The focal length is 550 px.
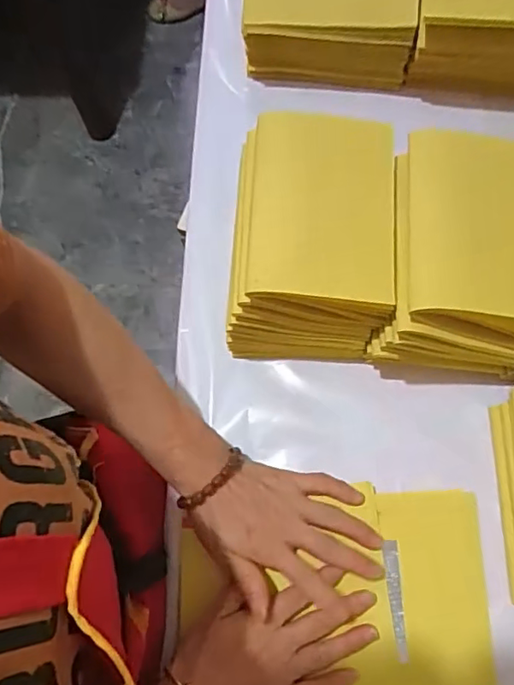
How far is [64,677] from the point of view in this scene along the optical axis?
20.8 cm

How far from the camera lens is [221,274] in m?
0.626

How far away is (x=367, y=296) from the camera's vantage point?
39.4 centimetres

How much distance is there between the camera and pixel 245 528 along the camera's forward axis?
0.407m

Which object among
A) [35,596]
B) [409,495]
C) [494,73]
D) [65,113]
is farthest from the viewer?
[65,113]

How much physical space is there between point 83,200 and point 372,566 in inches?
60.93

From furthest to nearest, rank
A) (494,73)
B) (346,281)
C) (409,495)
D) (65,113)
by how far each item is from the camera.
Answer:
(65,113)
(494,73)
(409,495)
(346,281)

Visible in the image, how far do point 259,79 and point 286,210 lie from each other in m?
0.249

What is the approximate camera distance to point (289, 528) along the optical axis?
1.349 feet

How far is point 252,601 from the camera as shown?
387mm

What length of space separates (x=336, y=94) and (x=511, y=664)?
562 mm

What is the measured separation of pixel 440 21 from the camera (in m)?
0.496

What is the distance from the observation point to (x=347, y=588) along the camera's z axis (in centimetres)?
41.2

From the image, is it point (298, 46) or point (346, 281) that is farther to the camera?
point (298, 46)

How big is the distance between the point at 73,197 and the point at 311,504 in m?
1.523

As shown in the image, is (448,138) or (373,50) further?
(373,50)

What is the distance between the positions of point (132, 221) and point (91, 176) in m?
0.201

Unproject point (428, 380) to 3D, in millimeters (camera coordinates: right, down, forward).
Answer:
(156, 35, 481)

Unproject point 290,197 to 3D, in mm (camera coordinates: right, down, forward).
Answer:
(28, -113, 440)

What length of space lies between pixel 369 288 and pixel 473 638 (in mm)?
273

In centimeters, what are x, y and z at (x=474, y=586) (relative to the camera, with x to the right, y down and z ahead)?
(16.8, 18.8, 40.2)

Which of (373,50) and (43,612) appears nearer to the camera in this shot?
(43,612)

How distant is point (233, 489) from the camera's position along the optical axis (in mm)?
419
